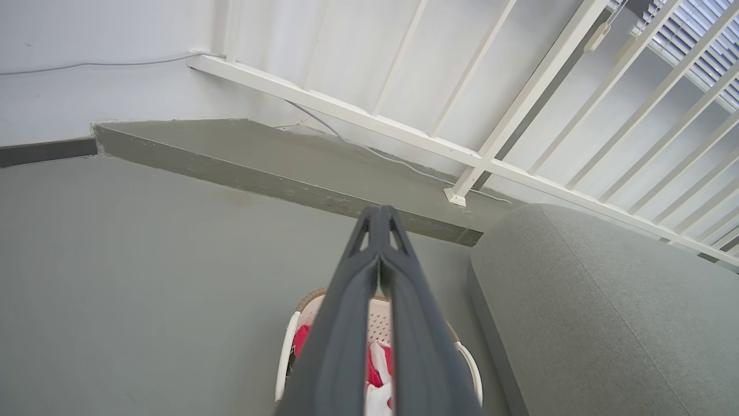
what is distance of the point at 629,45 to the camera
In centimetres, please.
I'd estimate 78.5 cm.
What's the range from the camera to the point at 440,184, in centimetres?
Depth: 106.0 cm.
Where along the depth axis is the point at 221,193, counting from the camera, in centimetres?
71.0 cm from the camera.
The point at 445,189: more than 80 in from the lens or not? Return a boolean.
False
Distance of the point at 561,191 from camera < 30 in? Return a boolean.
False
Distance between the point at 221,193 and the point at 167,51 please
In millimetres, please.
approx 340 mm
